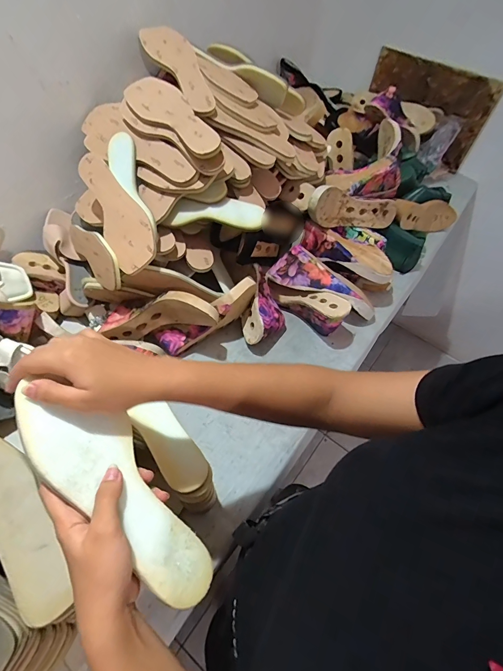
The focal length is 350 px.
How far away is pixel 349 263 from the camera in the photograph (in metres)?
0.73

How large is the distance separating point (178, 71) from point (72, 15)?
18.5cm

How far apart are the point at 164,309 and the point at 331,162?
57.8 centimetres

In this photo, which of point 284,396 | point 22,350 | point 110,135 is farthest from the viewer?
point 110,135

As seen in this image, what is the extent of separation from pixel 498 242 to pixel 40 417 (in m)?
1.60

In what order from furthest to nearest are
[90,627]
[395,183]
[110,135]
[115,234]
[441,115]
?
[441,115]
[395,183]
[110,135]
[115,234]
[90,627]

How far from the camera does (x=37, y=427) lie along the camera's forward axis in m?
0.29

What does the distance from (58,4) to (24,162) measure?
0.861ft

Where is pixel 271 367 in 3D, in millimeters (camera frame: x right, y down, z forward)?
(21, 35, 373)

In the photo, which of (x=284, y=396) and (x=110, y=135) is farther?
(x=110, y=135)

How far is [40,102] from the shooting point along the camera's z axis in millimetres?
629

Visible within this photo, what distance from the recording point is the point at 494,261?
1.41 m

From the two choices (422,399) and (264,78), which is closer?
(422,399)

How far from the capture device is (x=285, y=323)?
74.8cm

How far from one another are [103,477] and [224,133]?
2.039 ft

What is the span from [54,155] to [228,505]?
0.74 metres

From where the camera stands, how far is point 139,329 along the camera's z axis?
657mm

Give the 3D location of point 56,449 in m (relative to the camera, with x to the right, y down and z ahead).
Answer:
(-0.166, 0.096, 0.294)

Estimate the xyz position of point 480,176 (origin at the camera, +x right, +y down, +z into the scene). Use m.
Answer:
(0.737, -0.511, 1.114)

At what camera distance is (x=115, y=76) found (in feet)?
2.35

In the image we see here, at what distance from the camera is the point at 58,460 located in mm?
291

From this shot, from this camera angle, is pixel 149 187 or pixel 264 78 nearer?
pixel 149 187

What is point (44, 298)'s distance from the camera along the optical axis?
73.9 centimetres
